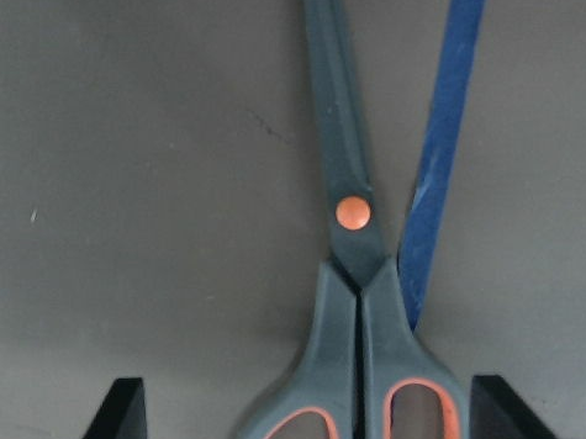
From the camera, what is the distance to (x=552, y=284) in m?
0.190

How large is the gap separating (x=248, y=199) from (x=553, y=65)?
0.326 feet

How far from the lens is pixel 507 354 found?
19.4cm

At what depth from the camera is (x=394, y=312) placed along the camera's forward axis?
180 millimetres

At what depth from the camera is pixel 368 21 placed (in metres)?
0.171

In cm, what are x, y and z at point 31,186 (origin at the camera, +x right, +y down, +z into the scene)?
(-8.1, -1.0, 17.5)

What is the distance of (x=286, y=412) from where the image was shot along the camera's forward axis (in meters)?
0.184

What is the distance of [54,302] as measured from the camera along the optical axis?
18.2cm

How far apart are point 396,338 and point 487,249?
0.041m

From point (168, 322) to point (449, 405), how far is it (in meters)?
0.094

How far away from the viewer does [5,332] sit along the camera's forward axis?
0.183 meters

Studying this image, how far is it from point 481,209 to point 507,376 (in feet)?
0.192

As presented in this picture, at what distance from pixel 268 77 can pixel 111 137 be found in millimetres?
51

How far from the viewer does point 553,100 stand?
17.8 centimetres

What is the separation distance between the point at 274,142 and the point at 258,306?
53 mm

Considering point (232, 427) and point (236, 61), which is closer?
point (236, 61)

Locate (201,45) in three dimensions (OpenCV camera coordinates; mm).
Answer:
(-27, -51, 169)

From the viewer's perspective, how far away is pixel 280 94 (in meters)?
0.173

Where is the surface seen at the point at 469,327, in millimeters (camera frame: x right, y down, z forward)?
(58, 35, 191)
